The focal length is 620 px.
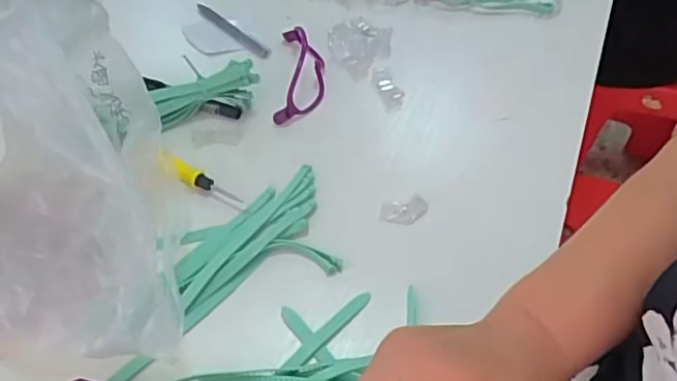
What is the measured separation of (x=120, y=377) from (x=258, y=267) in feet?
0.484

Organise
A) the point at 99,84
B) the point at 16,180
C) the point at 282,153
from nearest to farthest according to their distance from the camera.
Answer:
the point at 16,180 < the point at 99,84 < the point at 282,153

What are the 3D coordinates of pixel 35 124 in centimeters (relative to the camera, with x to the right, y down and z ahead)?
(-22.7, -5.0, 46.7)

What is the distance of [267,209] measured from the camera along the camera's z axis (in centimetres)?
61.5

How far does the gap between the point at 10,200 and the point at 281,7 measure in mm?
447

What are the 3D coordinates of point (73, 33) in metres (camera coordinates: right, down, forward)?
(-0.208, -0.124, 0.490)

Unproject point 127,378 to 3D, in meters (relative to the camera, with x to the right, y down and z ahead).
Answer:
(-0.166, 0.148, 0.488)

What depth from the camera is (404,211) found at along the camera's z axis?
618 mm

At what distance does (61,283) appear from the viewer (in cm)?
49.5

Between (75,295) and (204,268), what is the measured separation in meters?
0.112

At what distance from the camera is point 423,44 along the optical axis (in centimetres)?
79.0

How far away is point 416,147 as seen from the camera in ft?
2.311

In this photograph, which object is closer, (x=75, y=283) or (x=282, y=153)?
(x=75, y=283)

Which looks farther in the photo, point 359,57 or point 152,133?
point 359,57

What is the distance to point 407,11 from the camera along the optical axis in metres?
0.837

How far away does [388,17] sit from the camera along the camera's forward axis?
82.0 cm

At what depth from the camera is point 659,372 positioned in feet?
0.974

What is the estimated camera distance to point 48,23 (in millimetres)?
485

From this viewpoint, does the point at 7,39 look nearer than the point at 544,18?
Yes

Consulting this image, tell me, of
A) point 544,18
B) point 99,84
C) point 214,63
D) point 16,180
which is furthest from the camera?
point 544,18

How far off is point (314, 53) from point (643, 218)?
485 mm

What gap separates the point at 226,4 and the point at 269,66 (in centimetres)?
14.2

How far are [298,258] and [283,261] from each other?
0.014 metres
